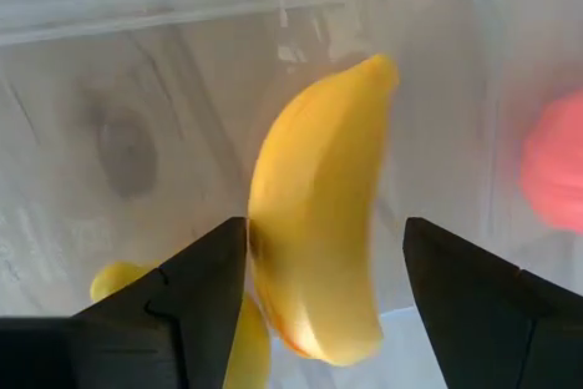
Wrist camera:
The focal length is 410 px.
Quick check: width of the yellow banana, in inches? around 1.3 inches
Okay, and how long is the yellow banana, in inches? around 3.0 inches
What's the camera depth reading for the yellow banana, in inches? around 4.0 inches
